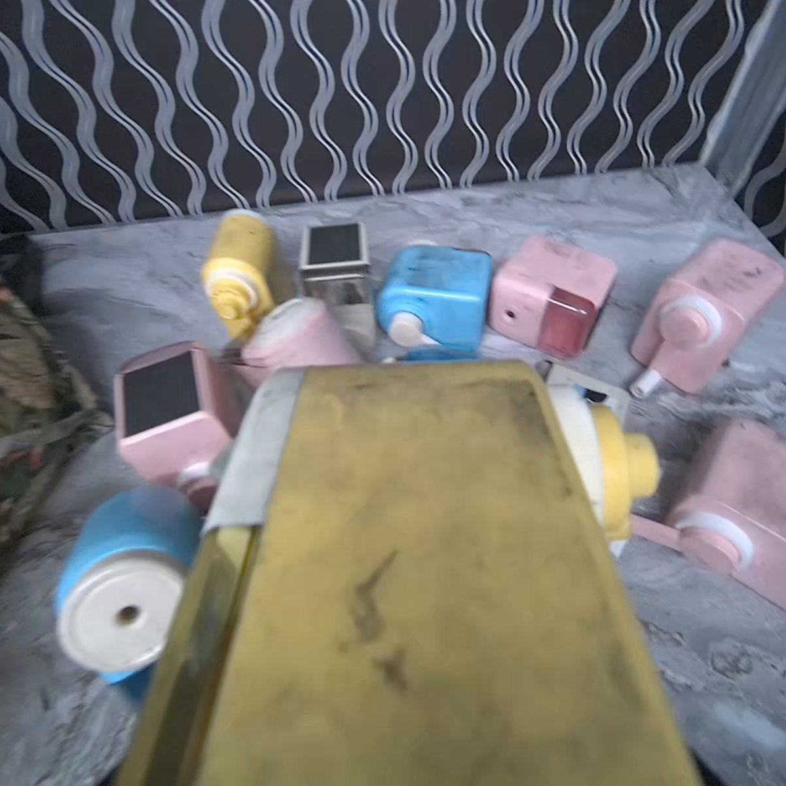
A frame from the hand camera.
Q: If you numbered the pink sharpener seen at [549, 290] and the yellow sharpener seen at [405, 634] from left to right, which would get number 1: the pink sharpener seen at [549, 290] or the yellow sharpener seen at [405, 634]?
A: the yellow sharpener
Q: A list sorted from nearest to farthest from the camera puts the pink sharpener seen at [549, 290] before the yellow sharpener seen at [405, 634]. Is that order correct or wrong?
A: wrong
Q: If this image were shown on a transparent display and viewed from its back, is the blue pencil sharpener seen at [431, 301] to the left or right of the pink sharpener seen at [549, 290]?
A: right
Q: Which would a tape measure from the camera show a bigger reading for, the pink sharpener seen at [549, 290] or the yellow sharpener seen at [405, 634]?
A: the pink sharpener
